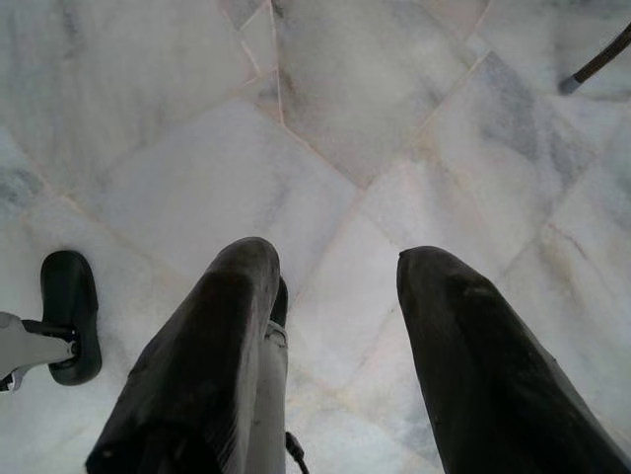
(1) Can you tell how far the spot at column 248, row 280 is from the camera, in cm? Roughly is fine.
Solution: 7 centimetres.
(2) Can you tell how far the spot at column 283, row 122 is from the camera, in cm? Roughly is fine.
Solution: 65 centimetres.
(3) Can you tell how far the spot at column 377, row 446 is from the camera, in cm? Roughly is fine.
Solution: 66 centimetres.
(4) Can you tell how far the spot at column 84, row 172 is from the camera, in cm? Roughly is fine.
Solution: 61 centimetres.
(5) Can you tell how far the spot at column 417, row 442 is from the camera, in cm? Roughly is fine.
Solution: 66 centimetres.
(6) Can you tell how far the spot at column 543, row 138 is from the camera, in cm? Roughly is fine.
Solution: 71 centimetres.
